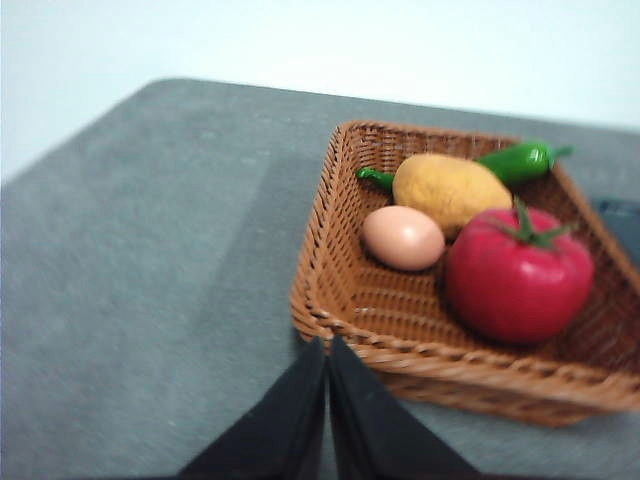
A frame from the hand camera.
To switch this shot from landscape to portrait, suppose you rotate it a quarter turn to the left, counterclockwise. Would the green pepper near 521,162 then sit above or below the egg near 401,235? above
If the egg near 401,235 and the tomato near 518,277 exchange spots in this image, where does the tomato near 518,277 sit relative to the egg near 401,235, left or right? left
Which side should I shove the green pepper near 521,162 from, right or left, so it slides out of the frame across the closer side edge? left
If the photo were a map with north at the top, would the green pepper near 521,162 be south of the egg near 401,235? no
